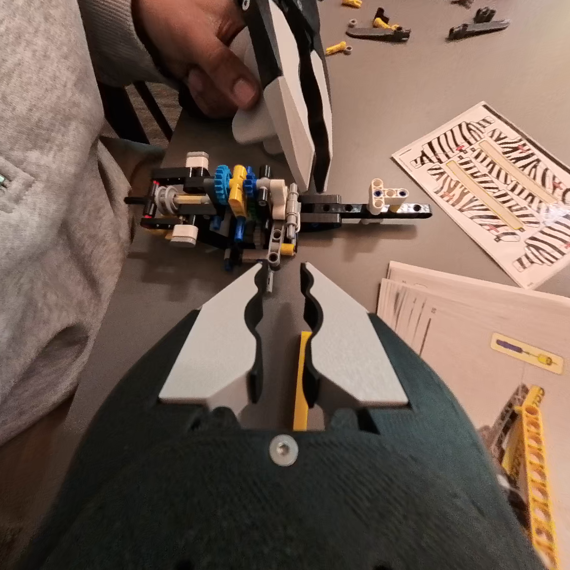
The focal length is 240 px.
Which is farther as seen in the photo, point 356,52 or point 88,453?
point 356,52

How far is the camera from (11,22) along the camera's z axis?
115 mm

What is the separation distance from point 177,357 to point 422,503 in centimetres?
6.8

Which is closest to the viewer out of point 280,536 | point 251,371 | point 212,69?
point 280,536

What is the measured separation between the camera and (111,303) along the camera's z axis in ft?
0.596

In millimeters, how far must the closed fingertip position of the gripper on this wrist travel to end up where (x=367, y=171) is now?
119

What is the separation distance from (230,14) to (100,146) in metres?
0.152

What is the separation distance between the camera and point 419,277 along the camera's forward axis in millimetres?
174

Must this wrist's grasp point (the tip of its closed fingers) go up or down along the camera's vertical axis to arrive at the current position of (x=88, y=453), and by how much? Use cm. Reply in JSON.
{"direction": "down", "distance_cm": 5.1}

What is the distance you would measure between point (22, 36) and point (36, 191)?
2.89 inches

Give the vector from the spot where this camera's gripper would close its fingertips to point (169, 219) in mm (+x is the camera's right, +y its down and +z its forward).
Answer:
(-76, -29, 5)

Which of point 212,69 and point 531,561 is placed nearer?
point 531,561

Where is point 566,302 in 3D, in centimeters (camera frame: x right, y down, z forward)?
(19.2, 1.2, 16.3)

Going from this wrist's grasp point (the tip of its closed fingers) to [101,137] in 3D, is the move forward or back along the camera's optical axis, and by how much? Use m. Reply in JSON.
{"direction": "forward", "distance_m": 0.128}

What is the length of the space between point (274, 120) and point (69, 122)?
4.85 inches

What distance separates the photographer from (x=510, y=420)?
0.143m

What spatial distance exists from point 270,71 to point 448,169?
0.521ft

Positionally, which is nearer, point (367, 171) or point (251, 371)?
point (251, 371)

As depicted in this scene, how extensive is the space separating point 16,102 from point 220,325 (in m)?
0.154

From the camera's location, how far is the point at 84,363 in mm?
176

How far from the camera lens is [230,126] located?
0.226 meters

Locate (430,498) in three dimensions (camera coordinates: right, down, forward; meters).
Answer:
(0.026, 0.039, 0.043)

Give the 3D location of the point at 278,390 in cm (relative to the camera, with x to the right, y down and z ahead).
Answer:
(-0.5, 7.0, 15.9)

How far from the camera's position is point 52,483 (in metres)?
0.150

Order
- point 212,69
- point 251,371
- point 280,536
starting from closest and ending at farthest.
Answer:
point 280,536, point 251,371, point 212,69

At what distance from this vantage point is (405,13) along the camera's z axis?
0.254 m

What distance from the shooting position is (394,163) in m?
0.203
